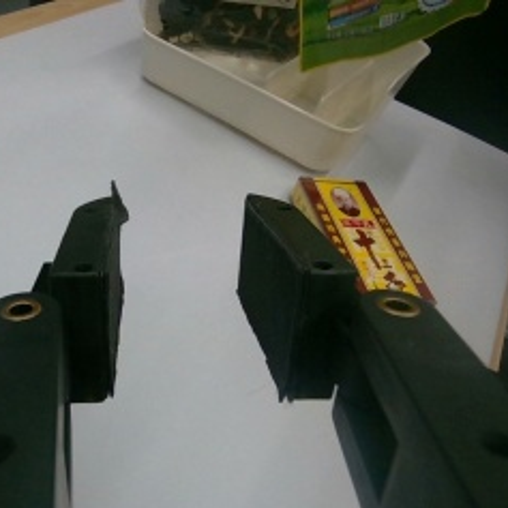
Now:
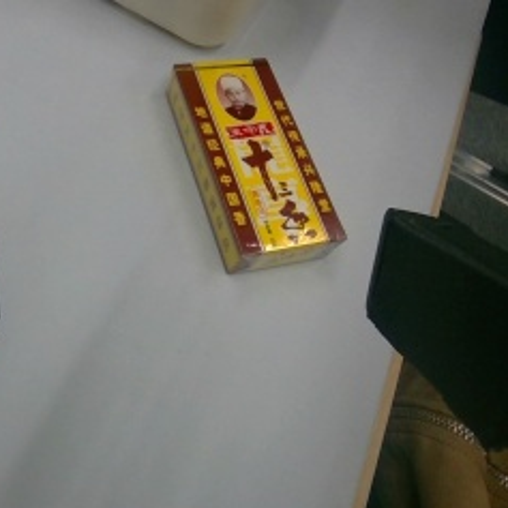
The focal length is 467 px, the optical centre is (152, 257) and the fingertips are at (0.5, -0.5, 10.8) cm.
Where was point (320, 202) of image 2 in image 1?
[413, 276]
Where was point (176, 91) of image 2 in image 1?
[301, 192]
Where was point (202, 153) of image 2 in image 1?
[323, 232]
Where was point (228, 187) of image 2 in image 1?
[344, 256]
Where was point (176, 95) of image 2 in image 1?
[301, 195]
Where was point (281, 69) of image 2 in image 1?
[376, 190]
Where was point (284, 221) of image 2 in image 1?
[387, 284]
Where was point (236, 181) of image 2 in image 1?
[350, 253]
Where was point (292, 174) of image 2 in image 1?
[390, 255]
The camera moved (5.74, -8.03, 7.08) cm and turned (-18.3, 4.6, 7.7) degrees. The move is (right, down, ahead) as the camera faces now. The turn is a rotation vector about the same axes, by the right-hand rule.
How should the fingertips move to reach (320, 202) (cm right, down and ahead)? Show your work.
Match in image 1: (413, 276)
Lens distortion: small
With the camera's turn undone = (413, 276) rotated by (18.3, -4.6, -7.7) degrees = (367, 92)
Shift in y = 92 - 202 = -110 px
Pixels from centre = 92 - 257 = -165 px
Depth = (focal length × move down - pixels from centre × move ahead) / shift = (467 × (-8.03) - (-165) × 7.08) / (-110) = (-3750.01 - (-1168.2)) / (-110) = -2581.81 / (-110) = 23.5 cm
Right of the camera = (x - centre x) × depth / focal length = (320 - 152) × 23.5 / 467 = 8.5 cm
Down from the camera = (y - centre y) × depth / focal length = (202 - 257) × 23.5 / 467 = -2.8 cm
From the fingertips = (right, down, depth) - fingertips = (8.5, -2.8, 23.5) - (0.5, -0.5, 10.8) = (8.0, -2.3, 12.7) cm
Between the fingers? no
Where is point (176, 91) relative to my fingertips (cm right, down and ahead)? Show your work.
Match in image 1: (301, 192)
Lens distortion: small
With the camera's turn undone = (301, 192) rotated by (18.3, -4.6, -7.7) degrees = (253, 11)
Shift in y = 11 - 91 = -80 px
Pixels from centre = 11 - 257 = -246 px
Depth = (focal length × move down - pixels from centre × move ahead) / shift = (467 × (-8.03) - (-246) × 7.08) / (-80) = (-3750.01 - (-1741.68)) / (-80) = -2008.33 / (-80) = 25.1 cm
Right of the camera = (x - centre x) × depth / focal length = (176 - 152) × 25.1 / 467 = 1.3 cm
Down from the camera = (y - centre y) × depth / focal length = (91 - 257) × 25.1 / 467 = -8.9 cm
From the fingertips = (right, down, depth) - fingertips = (1.3, -8.9, 25.1) - (0.5, -0.5, 10.8) = (0.8, -8.4, 14.3) cm
Between the fingers? no
